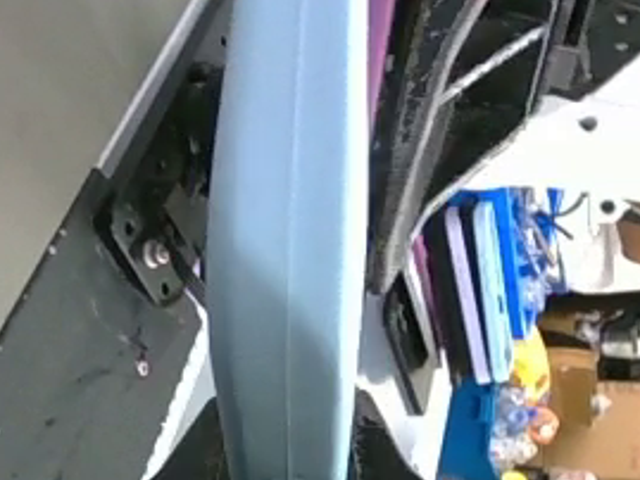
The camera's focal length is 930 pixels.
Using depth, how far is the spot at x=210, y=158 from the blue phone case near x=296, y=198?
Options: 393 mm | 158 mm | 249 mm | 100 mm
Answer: 393 mm
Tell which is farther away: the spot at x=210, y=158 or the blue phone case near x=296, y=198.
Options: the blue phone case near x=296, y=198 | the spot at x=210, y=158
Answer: the spot at x=210, y=158
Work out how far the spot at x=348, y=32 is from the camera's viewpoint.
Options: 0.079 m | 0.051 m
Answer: 0.079 m
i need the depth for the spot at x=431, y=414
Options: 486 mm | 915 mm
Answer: 915 mm
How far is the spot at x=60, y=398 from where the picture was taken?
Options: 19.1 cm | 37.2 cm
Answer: 37.2 cm
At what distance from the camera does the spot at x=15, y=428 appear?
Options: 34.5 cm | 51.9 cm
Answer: 34.5 cm
